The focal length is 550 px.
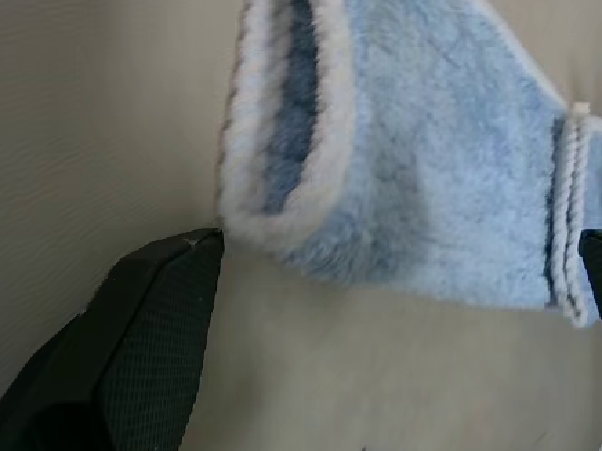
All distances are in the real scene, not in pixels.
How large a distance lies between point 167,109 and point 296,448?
7.5 centimetres

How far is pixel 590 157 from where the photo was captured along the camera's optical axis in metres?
0.22

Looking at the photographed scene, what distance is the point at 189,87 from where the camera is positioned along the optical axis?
0.09 m

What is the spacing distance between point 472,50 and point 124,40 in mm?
103

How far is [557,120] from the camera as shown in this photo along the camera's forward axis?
21.0cm

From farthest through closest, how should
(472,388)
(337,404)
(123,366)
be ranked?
(472,388)
(337,404)
(123,366)

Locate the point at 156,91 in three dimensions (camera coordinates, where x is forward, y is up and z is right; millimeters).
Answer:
(88, 21, -23)

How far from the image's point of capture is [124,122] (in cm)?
8.5

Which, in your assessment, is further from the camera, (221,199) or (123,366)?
(221,199)

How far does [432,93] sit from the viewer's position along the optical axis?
135mm

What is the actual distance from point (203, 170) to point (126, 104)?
0.02 metres

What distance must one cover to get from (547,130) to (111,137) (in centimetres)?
17.3

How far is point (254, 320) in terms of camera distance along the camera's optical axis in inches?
4.17

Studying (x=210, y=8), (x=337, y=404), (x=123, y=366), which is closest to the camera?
(x=123, y=366)

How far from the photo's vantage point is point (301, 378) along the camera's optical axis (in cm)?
11.8

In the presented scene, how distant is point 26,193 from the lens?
7.7cm

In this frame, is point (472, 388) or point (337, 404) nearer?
point (337, 404)

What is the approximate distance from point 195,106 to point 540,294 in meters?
0.17

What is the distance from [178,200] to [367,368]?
0.07m

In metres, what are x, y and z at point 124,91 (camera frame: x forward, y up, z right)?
(0.084, 0.020, -0.027)

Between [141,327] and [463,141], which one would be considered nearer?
[141,327]

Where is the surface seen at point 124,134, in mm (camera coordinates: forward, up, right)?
(85, 14, -27)

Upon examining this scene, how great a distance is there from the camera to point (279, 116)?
98 millimetres
